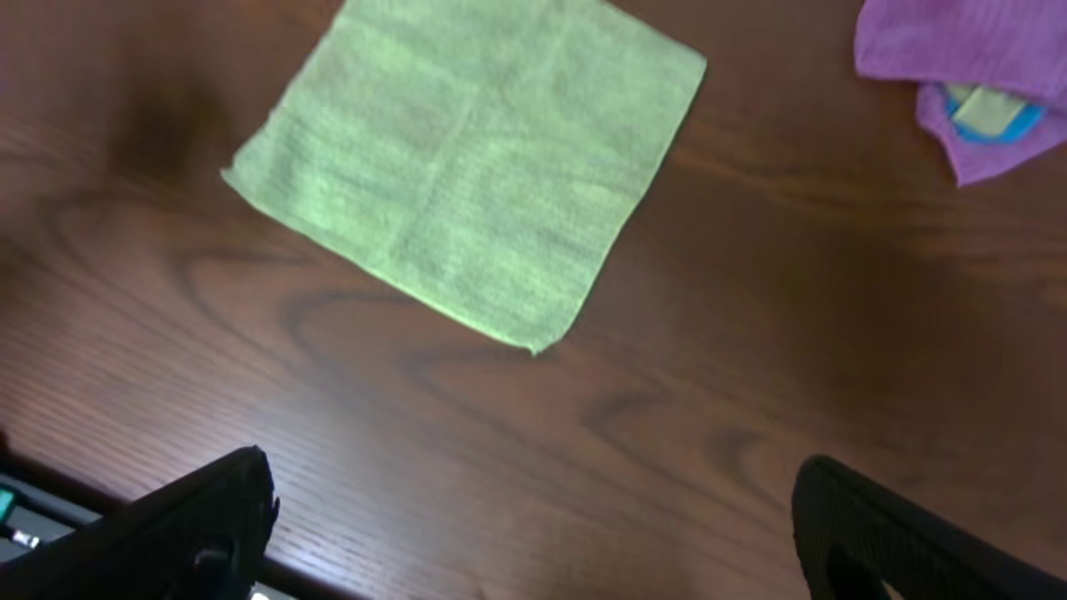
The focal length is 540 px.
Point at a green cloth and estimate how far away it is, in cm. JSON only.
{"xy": [454, 152], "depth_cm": 42.3}
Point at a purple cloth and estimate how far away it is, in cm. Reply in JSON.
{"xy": [991, 42], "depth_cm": 39.6}
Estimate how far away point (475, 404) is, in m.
0.388
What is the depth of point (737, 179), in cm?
43.0
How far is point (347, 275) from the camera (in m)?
0.405
